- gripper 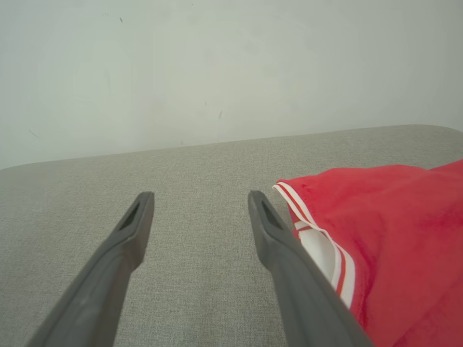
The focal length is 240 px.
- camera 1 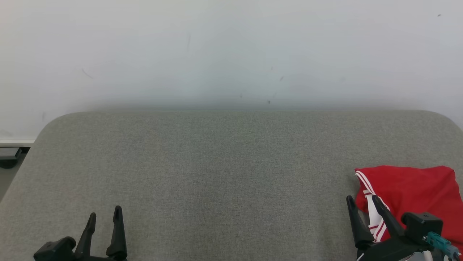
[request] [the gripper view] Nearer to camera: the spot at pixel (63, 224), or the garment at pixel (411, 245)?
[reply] The garment at pixel (411, 245).
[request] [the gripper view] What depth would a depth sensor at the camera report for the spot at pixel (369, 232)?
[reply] Around 16.8 cm.
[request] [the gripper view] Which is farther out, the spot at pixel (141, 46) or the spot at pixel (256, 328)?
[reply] The spot at pixel (141, 46).
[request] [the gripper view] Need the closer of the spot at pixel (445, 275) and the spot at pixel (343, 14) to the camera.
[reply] The spot at pixel (445, 275).
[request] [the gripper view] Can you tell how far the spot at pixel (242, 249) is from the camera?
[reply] Around 24.1 cm.
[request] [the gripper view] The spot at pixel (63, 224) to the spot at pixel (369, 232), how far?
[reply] Around 34.5 cm.
